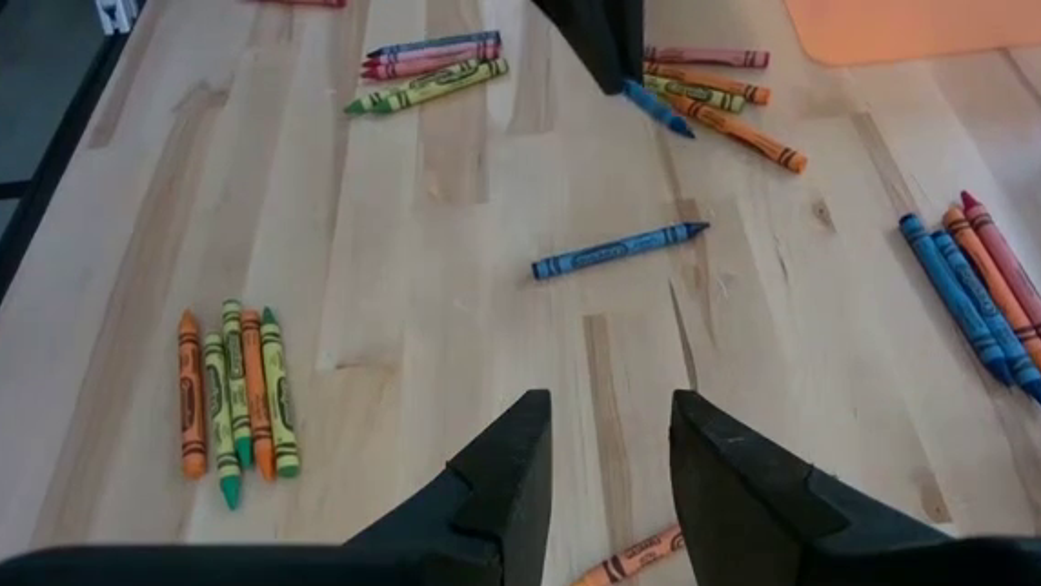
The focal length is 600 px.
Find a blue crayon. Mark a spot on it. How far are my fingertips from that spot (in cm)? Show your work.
Where the fingertips would meet: at (625, 424), depth: about 10.9 cm
Blue crayon: at (963, 312), depth: about 25.9 cm
Forward = object depth - fingertip depth = 25.9 - 10.9 = 15.0 cm
Right of the fingertips: about 16.4 cm
Down from the fingertips: about -2.3 cm
Distance = sqrt(forward^2 + right^2 + down^2) = sqrt(15.0^2 + 16.4^2 + (-2.3)^2) = 22.3 cm
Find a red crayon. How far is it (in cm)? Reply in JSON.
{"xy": [980, 219], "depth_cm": 28.2}
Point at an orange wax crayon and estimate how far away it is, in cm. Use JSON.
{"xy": [188, 330], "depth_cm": 29.4}
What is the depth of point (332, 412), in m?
0.270
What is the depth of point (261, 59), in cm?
41.4
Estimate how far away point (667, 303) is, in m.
0.282
